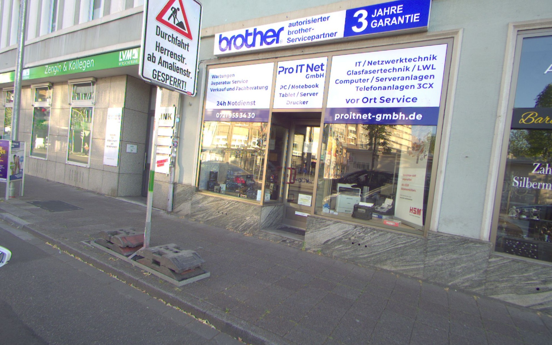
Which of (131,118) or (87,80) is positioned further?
(87,80)

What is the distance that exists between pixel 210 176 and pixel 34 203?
3.84m

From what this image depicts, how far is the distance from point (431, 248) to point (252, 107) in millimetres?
3865

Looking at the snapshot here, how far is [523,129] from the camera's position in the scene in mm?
3488

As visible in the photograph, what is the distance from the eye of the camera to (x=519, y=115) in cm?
356

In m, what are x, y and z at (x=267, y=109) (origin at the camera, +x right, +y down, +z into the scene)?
(-0.18, -1.31, 5.42)

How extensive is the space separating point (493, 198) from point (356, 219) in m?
1.82

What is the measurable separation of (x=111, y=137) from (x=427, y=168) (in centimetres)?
793

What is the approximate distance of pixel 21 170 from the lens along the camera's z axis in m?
6.68

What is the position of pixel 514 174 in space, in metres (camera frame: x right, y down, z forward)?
(3.65, -0.08, 4.37)

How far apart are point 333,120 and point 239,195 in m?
2.81

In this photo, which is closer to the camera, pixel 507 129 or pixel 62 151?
pixel 507 129

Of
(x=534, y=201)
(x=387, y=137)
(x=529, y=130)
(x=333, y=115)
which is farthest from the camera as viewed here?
(x=387, y=137)

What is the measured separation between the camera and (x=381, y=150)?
16.1m

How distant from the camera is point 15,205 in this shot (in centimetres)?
587

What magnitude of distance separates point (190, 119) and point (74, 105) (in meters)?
5.28

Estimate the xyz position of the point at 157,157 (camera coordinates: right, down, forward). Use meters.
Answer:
(-2.91, -0.53, 6.91)

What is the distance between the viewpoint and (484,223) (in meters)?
3.70

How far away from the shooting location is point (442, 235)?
3.87 metres

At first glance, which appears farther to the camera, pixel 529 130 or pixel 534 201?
pixel 534 201

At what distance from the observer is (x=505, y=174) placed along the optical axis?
3600 millimetres

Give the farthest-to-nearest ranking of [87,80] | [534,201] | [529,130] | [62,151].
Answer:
1. [62,151]
2. [87,80]
3. [534,201]
4. [529,130]

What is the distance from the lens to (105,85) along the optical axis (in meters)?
8.14
